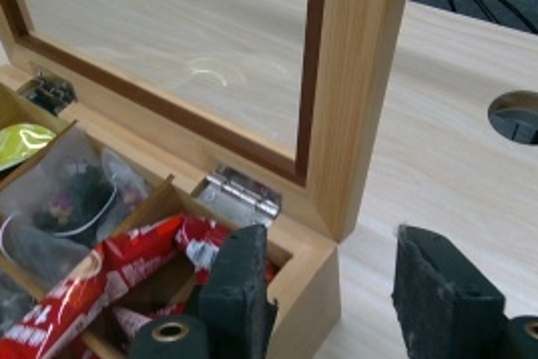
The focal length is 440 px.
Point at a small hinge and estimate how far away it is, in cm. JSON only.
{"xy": [243, 199], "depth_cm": 18.1}
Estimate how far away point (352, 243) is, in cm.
24.9
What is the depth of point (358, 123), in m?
0.130
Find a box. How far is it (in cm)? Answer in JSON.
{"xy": [255, 139], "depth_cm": 17.4}
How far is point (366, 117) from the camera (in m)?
0.129
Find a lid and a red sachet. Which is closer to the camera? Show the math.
Lid: pixel (251, 65), depth ~ 34.2 cm
Red sachet: pixel (121, 261), depth ~ 17.0 cm
Compare the depths: 17.0 < 34.2
Closer to the camera: red sachet
